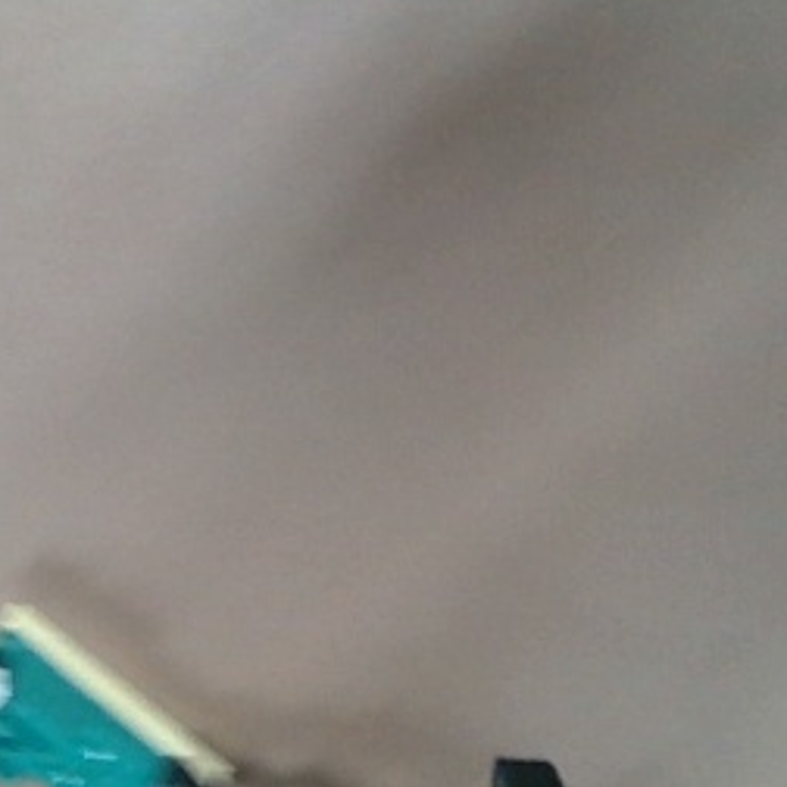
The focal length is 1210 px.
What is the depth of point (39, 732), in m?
0.482
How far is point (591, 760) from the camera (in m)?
0.502
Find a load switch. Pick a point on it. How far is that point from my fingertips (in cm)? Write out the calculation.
Where the fingertips would meet: pixel (150, 785), depth ≈ 16.4 cm
Load switch: pixel (57, 722), depth ≈ 48.1 cm
Ahead = object depth - fingertip depth = 48.1 - 16.4 = 31.7 cm
Right of the fingertips ≈ -5.8 cm
Down from the fingertips ≈ 9.1 cm
Straight-line distance = √(ahead² + right² + down²) = √(31.7² + (-5.8)² + 9.1²) = 33.5 cm
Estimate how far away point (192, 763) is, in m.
0.511
